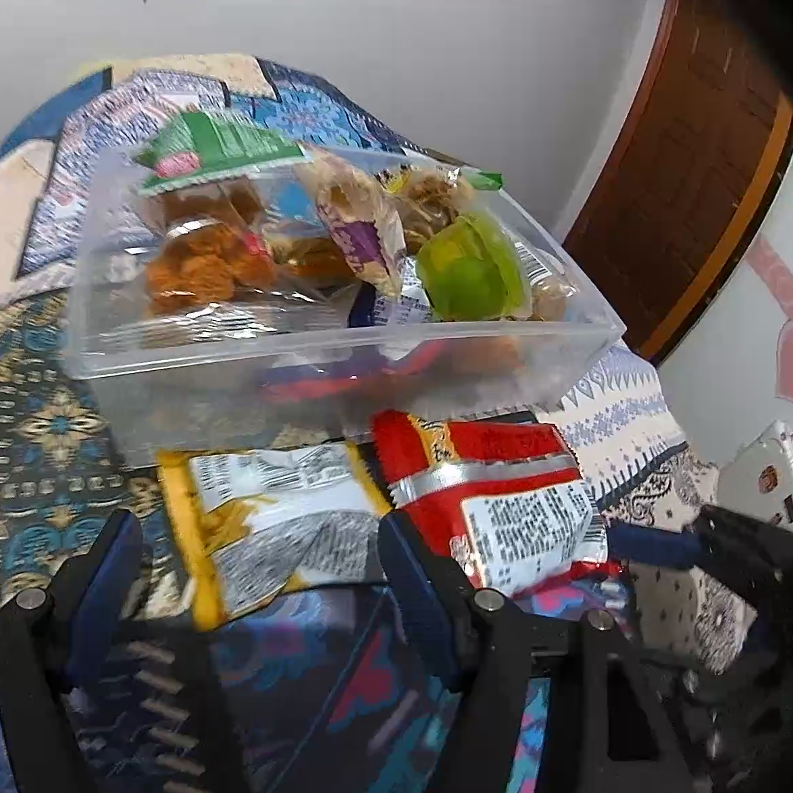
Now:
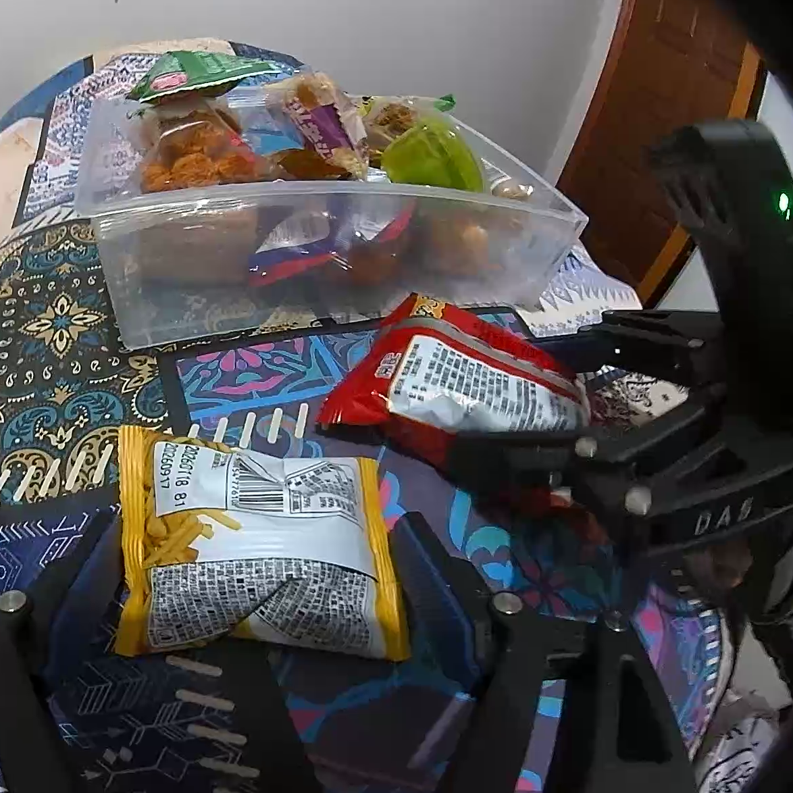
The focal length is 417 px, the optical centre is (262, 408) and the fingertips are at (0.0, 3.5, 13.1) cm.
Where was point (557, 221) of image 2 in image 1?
[595, 334]
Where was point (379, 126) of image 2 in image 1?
[416, 200]
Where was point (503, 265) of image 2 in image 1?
[531, 366]
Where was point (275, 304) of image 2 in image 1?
[286, 419]
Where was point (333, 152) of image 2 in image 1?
[365, 266]
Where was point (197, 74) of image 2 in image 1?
[212, 155]
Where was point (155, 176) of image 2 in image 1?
[161, 282]
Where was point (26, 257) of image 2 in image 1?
[26, 330]
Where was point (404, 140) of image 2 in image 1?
[442, 237]
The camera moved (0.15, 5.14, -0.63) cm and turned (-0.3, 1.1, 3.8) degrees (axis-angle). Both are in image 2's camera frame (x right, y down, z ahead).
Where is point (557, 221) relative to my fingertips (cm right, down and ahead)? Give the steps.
Same point in image 1: (595, 334)
Lens distortion: too large to triangulate
Depth ≈ 16.1 cm
Right of the camera ≈ 15.5 cm
Down from the camera ≈ -9.8 cm
Offset = (right, down, depth) − fingertips = (15.5, -9.8, 16.1) − (0.0, 3.5, 13.1) = (15.5, -13.3, 3.0) cm
Would closing now pinch that exact spot? no
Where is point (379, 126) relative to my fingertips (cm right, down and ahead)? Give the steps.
Same point in image 1: (416, 200)
Lens distortion: too large to triangulate
Depth ≈ 20.4 cm
Right of the camera ≈ 7.2 cm
Down from the camera ≈ -17.2 cm
Offset = (right, down, depth) − fingertips = (7.2, -17.2, 20.4) − (0.0, 3.5, 13.1) = (7.2, -20.7, 7.3) cm
Would closing now pinch that exact spot? no
